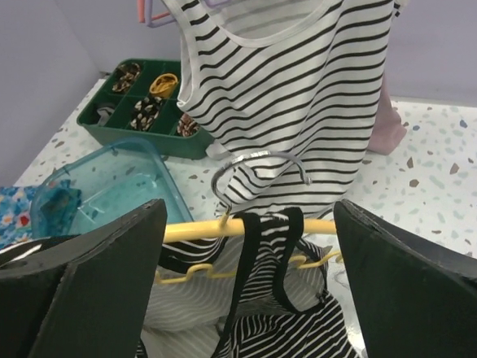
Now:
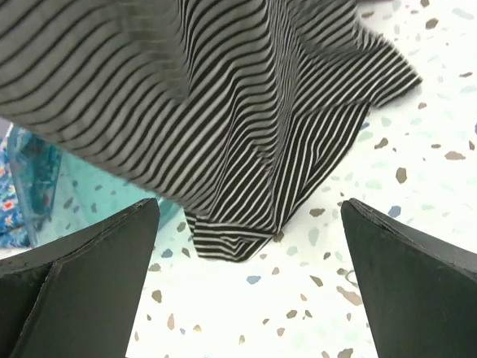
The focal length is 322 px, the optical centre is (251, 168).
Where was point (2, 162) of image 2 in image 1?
[12, 211]
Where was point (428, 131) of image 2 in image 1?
hidden
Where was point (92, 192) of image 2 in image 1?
hidden
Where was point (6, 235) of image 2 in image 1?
out of view
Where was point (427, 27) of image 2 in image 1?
[411, 185]
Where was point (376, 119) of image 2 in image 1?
hidden
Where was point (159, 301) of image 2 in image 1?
out of view
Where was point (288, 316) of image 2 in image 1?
out of view
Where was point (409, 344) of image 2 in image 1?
on the gripper
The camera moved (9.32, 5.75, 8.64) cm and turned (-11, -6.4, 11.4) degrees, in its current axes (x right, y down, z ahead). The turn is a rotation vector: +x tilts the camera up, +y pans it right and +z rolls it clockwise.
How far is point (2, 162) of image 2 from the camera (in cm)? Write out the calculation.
In image 1: (12, 211)
Lens distortion: small
Without the rotation = (12, 211) rotated by (11, 6.4, -11.4) degrees = (73, 187)
Parallax in x = 73 - 2 = 71 px
Pixels from centre = 73 - 251 = -178 px
Depth = (focal length * move right - pixels from centre * move ahead) / parallax = (322 * 9.32 - (-178) * 8.64) / 71 = (3001.04 - (-1537.92)) / 71 = 4538.96 / 71 = 63.9 cm
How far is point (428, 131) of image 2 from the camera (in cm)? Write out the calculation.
In image 1: hidden, so can't triangulate
Depth by eye ≈ 38.9 cm
